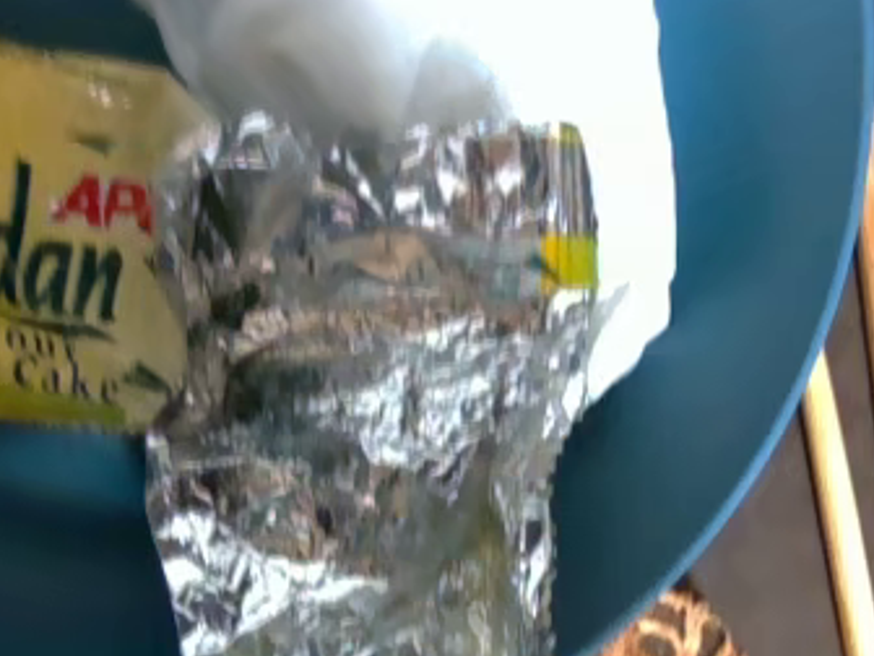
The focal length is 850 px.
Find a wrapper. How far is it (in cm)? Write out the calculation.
Position in the image: (375, 261)
Edge pixels: (153, 462), (548, 476)
Size in pixels = √((548 - 153)² + (476 - 462)²) = 395 px
Physical size ≈ 5.3 cm
Distance from the camera = focal length · physical size / size in pixels = 850 · 5.3 / 395 = 11.4 cm
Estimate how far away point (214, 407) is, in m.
0.113
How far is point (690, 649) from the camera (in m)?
0.158
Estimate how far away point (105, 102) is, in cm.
12.4
